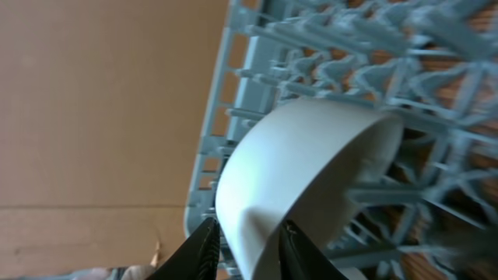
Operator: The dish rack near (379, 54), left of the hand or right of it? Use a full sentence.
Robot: To grasp the dish rack near (379, 54), the jaws have to slide right.
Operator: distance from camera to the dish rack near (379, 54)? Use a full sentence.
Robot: The estimated depth of the dish rack near (379, 54) from the camera is 23.7 centimetres.
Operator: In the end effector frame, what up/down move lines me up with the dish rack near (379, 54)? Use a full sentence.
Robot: Relative to where the jaws point in the wrist view, the dish rack near (379, 54) is 4.1 centimetres up.
